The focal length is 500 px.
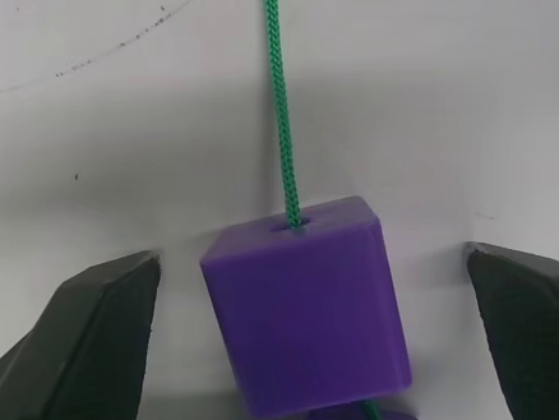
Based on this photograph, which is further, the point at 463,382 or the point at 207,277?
the point at 463,382

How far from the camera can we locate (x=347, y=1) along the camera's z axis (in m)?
0.10

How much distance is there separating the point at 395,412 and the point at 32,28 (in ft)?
0.35

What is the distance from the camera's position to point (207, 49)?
97 mm

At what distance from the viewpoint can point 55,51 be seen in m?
0.10

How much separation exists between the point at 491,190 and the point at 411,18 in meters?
0.04

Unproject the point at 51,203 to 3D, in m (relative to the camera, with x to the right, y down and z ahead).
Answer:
(-0.048, -0.001, 0.104)

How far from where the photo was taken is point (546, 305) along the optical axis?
7.4 centimetres

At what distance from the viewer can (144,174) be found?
102 mm

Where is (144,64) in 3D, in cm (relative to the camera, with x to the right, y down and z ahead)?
(-2.7, -2.9, 9.9)

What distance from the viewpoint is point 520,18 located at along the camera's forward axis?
0.10 m

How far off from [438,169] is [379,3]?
0.03m

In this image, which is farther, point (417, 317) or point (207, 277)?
point (417, 317)

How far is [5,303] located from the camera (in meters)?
0.11

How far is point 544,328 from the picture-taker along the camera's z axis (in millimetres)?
76

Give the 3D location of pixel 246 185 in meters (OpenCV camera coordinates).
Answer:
(-0.007, -0.005, 0.102)

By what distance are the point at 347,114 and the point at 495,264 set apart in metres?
0.04

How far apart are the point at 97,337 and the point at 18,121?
0.06 metres

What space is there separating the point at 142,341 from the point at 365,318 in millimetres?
40

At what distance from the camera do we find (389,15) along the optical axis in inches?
3.74
